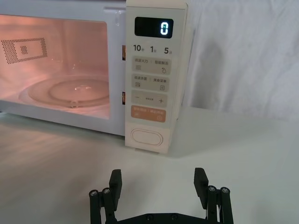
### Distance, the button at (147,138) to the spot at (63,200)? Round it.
16 centimeters.

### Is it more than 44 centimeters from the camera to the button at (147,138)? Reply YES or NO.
NO.

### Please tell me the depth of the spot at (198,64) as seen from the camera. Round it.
59 centimeters.

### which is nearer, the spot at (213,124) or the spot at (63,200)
The spot at (63,200).

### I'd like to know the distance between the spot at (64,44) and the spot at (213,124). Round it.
54 centimeters.

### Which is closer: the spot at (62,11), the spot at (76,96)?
The spot at (62,11).

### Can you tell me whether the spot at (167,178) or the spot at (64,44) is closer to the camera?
The spot at (167,178).

